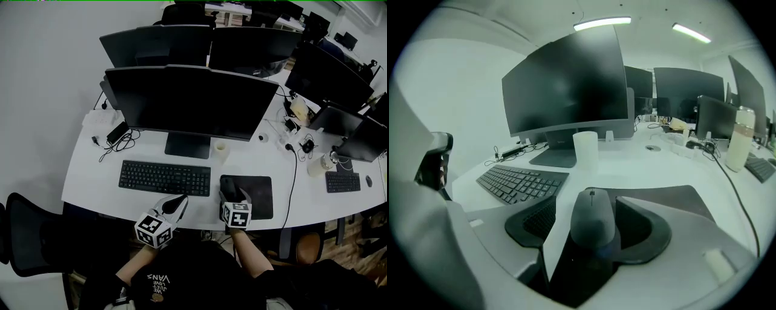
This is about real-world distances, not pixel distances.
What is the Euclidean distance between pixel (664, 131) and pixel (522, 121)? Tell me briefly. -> Just about 81.9 centimeters.
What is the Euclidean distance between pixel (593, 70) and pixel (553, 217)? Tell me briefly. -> Just about 31.7 centimeters.
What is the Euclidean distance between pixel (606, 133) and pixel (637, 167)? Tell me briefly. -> Just about 25.0 centimeters.
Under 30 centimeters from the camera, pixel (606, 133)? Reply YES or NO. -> NO
